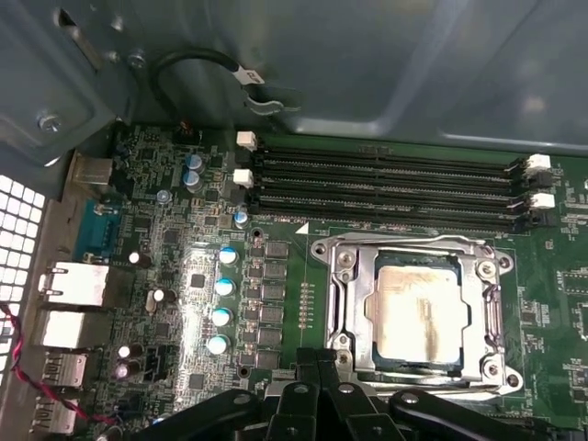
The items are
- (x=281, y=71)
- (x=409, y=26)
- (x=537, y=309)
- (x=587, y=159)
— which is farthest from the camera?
(x=587, y=159)

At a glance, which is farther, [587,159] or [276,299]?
[587,159]

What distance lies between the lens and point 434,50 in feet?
0.443

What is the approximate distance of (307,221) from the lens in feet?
0.612

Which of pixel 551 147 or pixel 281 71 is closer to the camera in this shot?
pixel 281 71

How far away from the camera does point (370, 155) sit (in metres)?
0.194

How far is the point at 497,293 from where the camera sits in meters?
0.174

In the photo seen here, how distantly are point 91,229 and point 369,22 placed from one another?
151 mm

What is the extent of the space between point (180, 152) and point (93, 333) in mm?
97

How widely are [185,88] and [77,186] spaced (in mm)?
66

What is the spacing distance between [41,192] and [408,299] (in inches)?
6.49

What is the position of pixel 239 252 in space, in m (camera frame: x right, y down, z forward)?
(-0.026, 0.014, 0.182)

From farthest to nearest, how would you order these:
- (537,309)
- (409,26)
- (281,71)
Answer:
(537,309), (281,71), (409,26)

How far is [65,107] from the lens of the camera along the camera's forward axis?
0.125 m

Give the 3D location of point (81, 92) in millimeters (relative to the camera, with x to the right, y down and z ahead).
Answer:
(-74, -46, 127)

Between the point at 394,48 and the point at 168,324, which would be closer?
the point at 394,48

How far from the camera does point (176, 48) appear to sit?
0.468ft

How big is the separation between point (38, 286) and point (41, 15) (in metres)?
0.099

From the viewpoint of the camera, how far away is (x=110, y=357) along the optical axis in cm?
16.7

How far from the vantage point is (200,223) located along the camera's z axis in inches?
7.29

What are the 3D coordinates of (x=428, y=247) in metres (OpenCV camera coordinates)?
(0.068, 0.011, 0.182)

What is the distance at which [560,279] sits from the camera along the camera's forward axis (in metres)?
0.183

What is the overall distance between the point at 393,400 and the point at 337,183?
11.1 cm
